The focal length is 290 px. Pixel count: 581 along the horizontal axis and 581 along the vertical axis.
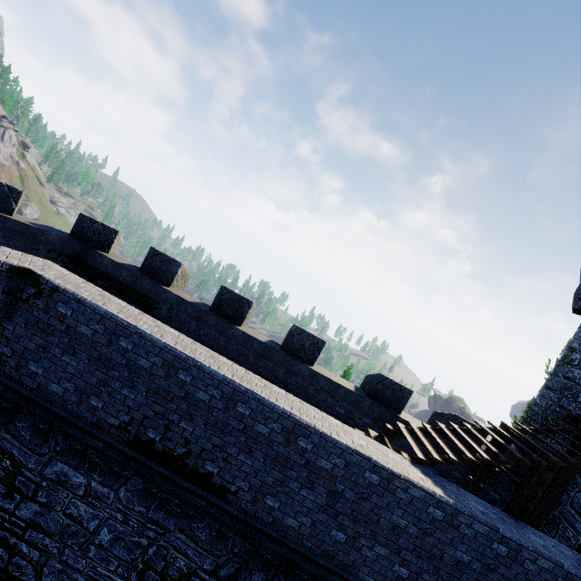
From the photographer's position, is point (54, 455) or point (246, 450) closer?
point (246, 450)

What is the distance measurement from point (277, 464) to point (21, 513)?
22.0 feet

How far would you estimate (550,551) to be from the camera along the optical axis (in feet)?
20.7

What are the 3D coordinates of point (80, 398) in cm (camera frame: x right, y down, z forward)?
(-471, 241, 650)

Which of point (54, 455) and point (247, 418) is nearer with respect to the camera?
point (247, 418)

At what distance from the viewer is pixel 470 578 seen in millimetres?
6191

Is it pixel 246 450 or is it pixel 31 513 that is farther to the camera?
pixel 31 513

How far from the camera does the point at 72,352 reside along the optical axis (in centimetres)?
648

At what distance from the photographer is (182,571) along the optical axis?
278 inches

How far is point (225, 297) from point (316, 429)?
5.93 metres

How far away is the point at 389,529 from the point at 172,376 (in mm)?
5754

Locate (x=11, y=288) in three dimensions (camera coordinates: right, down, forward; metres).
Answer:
(-6.16, -0.05, 6.41)

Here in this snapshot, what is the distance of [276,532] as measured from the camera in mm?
6359

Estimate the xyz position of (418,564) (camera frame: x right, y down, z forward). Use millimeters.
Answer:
(2741, 5881, 6242)

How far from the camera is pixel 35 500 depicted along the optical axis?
718cm

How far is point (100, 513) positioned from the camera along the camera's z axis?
7.11 m

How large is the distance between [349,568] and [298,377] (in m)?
5.05

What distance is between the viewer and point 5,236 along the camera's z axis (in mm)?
9156

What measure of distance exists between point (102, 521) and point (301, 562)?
492 centimetres

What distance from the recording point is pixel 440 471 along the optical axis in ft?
33.2

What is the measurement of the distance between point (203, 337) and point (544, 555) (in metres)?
10.2
